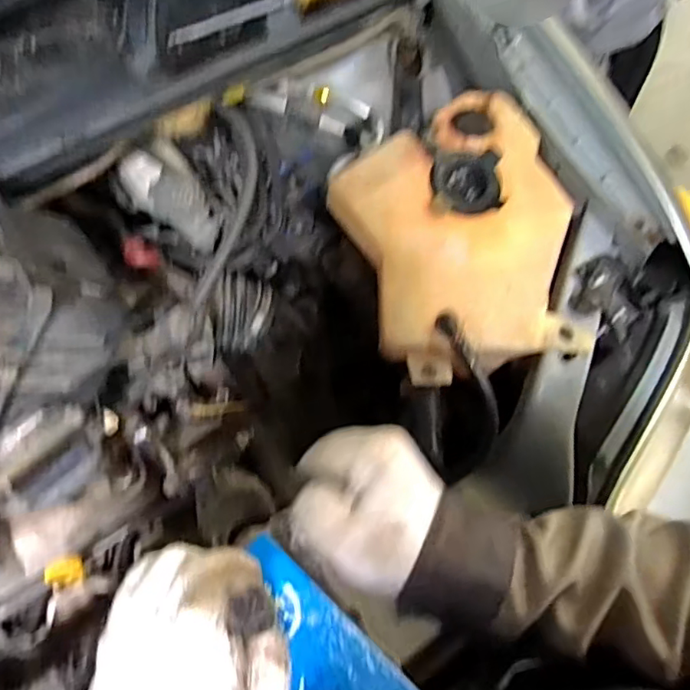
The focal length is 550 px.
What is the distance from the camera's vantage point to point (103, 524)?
670 mm

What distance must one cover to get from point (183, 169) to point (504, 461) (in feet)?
1.757

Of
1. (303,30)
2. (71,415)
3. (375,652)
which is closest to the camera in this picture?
(375,652)

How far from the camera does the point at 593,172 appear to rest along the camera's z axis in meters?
0.621

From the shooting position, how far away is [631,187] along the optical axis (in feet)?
2.023

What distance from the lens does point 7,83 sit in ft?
1.912

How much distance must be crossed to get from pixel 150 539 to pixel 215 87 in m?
0.553

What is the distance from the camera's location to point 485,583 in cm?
30.9

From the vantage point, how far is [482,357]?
0.568 meters

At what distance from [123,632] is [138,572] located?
26 millimetres

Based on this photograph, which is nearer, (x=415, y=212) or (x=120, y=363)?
(x=415, y=212)

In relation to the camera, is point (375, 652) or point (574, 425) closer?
point (375, 652)

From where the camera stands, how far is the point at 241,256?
73.6cm

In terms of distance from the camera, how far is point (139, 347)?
25.48 inches

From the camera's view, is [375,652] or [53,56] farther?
[53,56]

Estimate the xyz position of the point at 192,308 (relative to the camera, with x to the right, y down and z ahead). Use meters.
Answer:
(-0.159, -0.039, 0.601)

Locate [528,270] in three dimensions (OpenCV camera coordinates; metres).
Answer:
(0.195, -0.079, 0.568)

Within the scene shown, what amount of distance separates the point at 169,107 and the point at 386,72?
13.24 inches

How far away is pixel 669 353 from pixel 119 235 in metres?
0.659

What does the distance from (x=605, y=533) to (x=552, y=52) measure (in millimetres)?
569

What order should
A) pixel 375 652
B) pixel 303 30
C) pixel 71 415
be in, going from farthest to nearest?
pixel 303 30, pixel 71 415, pixel 375 652

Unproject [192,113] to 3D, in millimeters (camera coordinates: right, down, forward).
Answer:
(-166, -255, 617)

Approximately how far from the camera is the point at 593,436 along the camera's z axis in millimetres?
577
